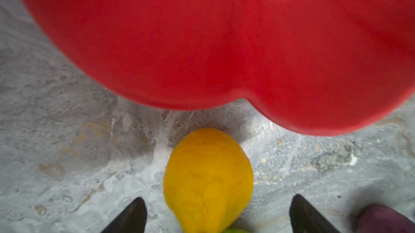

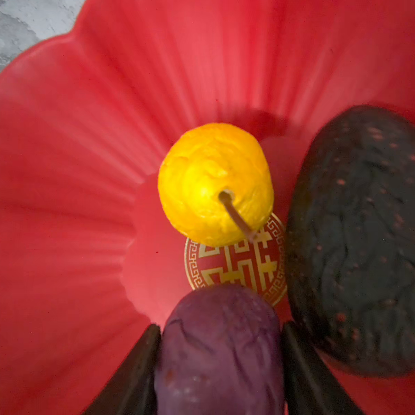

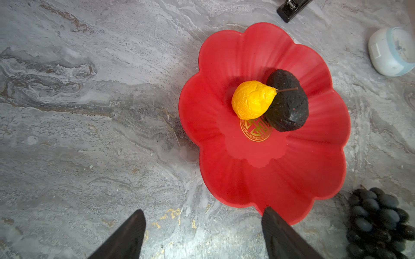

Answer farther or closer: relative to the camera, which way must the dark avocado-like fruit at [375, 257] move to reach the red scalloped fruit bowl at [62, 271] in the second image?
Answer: farther
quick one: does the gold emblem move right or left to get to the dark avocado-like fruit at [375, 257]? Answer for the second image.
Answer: right
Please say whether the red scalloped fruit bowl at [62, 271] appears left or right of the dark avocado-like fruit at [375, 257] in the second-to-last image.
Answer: left
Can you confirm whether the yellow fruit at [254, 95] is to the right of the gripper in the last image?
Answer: yes
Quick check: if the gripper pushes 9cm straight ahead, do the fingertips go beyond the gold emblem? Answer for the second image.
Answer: yes
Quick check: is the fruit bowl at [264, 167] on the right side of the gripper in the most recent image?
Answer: yes
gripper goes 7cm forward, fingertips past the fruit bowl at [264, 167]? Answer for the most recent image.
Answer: no
